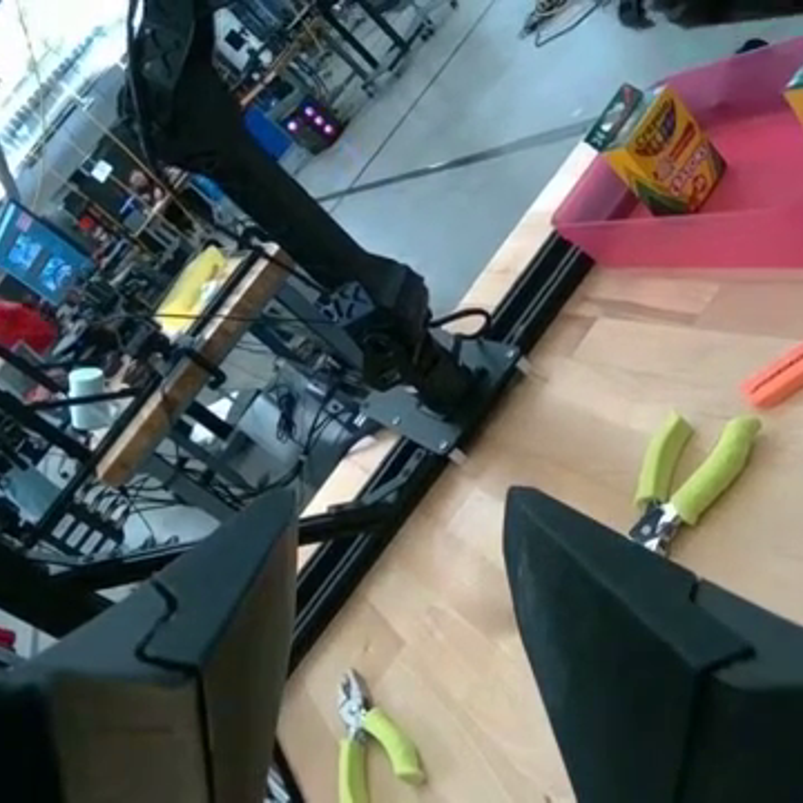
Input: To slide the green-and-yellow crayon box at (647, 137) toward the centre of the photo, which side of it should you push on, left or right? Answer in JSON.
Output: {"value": "right"}
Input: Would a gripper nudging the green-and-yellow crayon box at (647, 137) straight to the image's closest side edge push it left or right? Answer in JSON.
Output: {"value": "right"}
